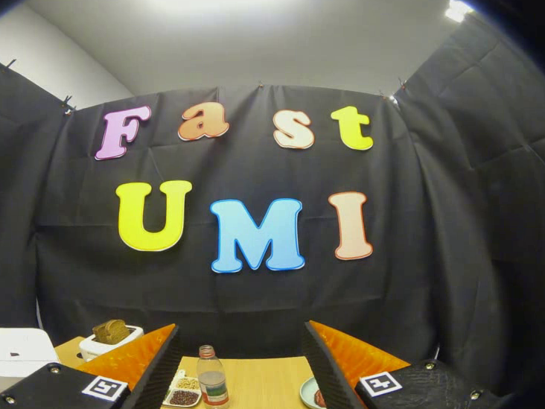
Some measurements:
the surface at (389, 172) → the surface at (148, 109) length: 124 cm.
the surface at (192, 65) depth estimate: 226 cm.
measured depth of the surface at (313, 156): 107 cm.
viewer distance to the surface at (199, 162): 99 cm.
viewer distance to the surface at (389, 172): 105 cm.
range to the surface at (207, 157): 100 cm.
